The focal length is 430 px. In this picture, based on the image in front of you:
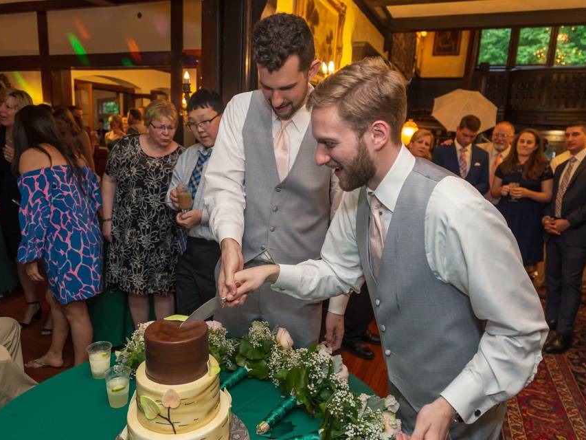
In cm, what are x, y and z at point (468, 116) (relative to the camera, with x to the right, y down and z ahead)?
(202, -119, 497)

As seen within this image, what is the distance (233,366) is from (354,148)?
35.2 inches

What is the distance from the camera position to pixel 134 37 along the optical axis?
19.1ft

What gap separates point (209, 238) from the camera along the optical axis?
2.55 metres

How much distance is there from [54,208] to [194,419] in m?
2.01

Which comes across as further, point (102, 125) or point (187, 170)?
point (102, 125)

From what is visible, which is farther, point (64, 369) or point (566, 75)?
point (566, 75)

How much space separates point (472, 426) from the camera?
4.21 feet

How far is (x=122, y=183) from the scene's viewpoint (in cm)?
284

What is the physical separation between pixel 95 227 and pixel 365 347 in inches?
89.3

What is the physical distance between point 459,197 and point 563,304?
340 cm

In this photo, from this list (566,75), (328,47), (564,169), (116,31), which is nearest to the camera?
(564,169)

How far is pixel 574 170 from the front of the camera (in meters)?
3.85

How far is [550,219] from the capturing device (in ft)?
12.6

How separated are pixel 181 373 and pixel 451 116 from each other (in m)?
6.99

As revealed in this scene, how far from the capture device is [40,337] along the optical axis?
3.52 metres

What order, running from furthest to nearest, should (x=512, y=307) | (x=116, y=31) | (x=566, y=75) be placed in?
(x=566, y=75)
(x=116, y=31)
(x=512, y=307)

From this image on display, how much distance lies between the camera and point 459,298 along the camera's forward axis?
1184 mm

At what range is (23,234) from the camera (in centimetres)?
251

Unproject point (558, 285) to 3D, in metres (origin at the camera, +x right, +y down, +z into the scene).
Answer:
(2.45, 0.61, 3.99)

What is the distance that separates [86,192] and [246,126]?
156cm

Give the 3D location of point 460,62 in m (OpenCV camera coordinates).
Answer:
(4.70, -4.40, 12.11)

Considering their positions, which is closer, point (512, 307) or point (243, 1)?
point (512, 307)
